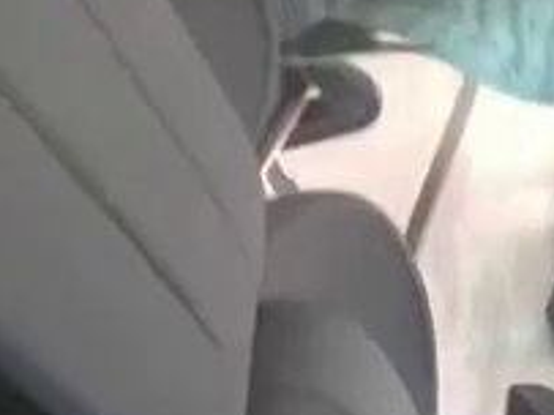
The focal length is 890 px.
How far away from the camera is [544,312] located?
3.385 metres

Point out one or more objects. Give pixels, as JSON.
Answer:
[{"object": "ridged strap", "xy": [23, 268]}]

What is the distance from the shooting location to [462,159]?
2909 millimetres

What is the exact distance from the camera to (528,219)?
332.1 cm

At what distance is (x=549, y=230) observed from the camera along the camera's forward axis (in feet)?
11.469

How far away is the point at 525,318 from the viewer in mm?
3229

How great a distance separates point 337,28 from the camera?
10.61 inches

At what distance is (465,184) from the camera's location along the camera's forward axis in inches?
114.61
